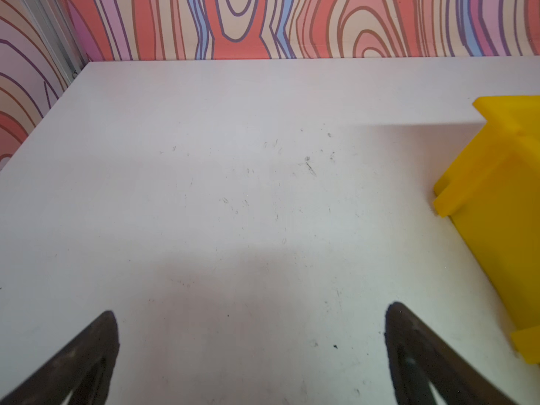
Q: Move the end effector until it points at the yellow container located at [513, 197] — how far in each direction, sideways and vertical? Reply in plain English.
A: Go 16cm to the right and 2cm up.
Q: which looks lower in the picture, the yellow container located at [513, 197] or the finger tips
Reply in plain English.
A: The finger tips are lower in the picture.
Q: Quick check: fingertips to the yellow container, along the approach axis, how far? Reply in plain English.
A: That'd be 6cm.
